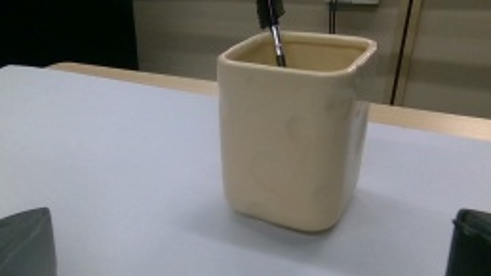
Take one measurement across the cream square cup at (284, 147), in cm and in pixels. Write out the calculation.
Physical size ≈ 13.0 cm
Edge pixels: (275, 223), (299, 32)
Apparent size = √((299 − 275)² + (223 − 32)²) = 193 px
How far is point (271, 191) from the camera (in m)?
0.26
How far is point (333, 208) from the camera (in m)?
0.26
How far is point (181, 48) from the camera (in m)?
1.72
